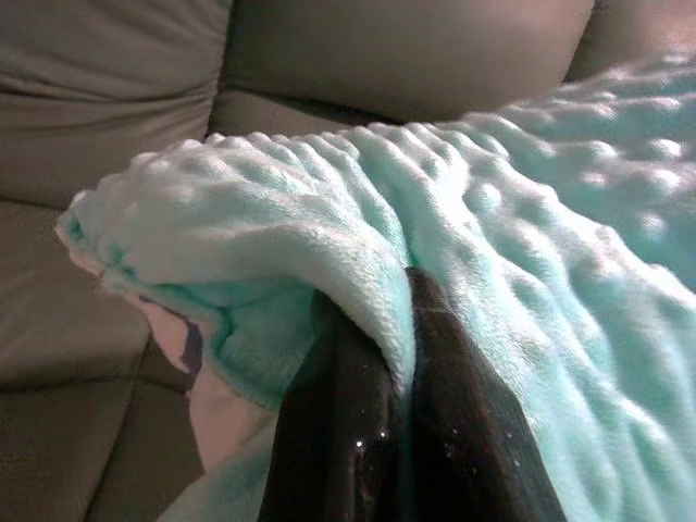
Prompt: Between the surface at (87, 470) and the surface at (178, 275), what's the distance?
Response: I get 409 millimeters.

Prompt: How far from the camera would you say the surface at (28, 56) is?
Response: It's about 546 millimeters away.

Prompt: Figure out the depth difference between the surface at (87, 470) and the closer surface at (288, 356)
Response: 304 millimeters more distance.

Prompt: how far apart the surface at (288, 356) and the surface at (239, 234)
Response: ~29 millimeters

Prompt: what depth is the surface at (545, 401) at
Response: 91 millimeters, roughly.

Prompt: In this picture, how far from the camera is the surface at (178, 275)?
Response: About 104 millimeters.

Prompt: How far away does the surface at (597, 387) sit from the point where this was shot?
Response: The surface at (597, 387) sits about 100 millimeters away.

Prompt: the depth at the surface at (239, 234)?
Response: It's about 94 millimeters away.

